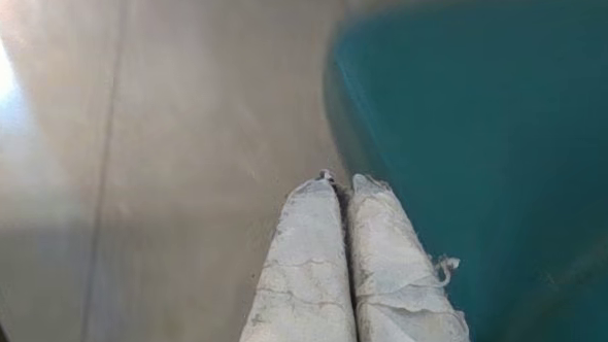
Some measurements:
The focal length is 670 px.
**Question:** Looking at this photo, is the surface at (x=288, y=79) or the surface at (x=98, y=260) farther from where the picture was taken?
**Answer:** The surface at (x=288, y=79) sits farther back.

**Question:** What's the distance to the surface at (x=237, y=0) from the camera position, in centimeters?
**Answer:** The depth is 196 cm.

**Question:** Report the point-to-point distance between the surface at (x=124, y=322) and the surface at (x=98, y=260). I need it in centimeters.
**Answer:** It comes to 15 cm.

**Question:** Range to the surface at (x=241, y=60), in centimeters?
**Answer:** That's 170 cm.

